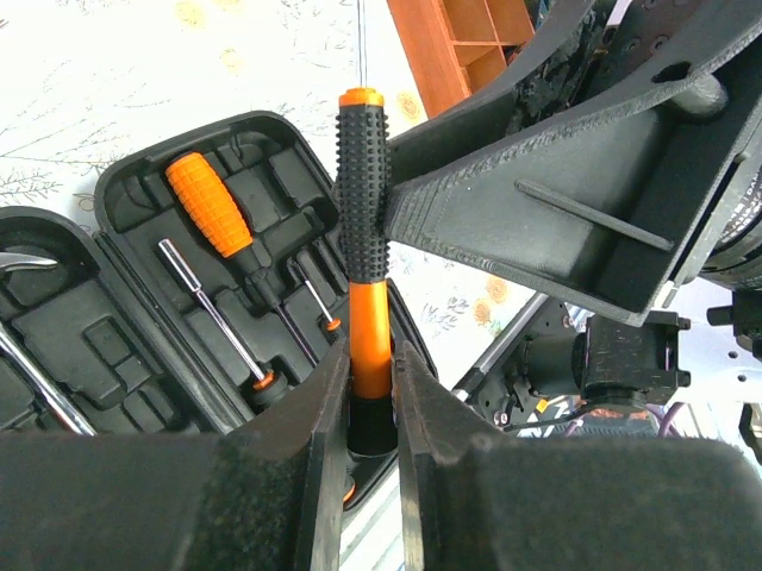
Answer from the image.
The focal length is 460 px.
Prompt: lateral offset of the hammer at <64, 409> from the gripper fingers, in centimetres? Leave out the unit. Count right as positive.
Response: -14.8

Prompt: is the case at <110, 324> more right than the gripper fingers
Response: no

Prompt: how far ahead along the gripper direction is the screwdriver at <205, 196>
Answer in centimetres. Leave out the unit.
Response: 13.4

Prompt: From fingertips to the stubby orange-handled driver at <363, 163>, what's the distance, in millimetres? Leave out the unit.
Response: 64

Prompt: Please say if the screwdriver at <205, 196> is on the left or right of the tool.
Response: left

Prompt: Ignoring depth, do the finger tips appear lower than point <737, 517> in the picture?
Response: no

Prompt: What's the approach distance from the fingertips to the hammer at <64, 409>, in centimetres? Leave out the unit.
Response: 1.6

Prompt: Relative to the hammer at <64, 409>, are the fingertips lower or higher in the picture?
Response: higher

